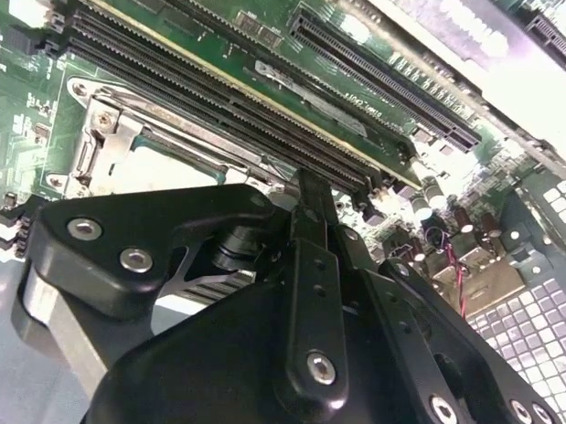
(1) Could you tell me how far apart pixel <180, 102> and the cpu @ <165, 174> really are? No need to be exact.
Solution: Roughly 4 cm.
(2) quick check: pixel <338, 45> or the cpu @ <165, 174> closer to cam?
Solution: Pixel <338, 45>.
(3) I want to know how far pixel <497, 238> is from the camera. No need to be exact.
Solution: I'd estimate 19 cm.
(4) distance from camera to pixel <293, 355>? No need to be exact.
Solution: It's roughly 6 cm from the lens.
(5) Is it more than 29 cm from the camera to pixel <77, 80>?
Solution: nope
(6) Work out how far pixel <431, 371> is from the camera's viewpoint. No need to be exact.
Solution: Maybe 7 cm.
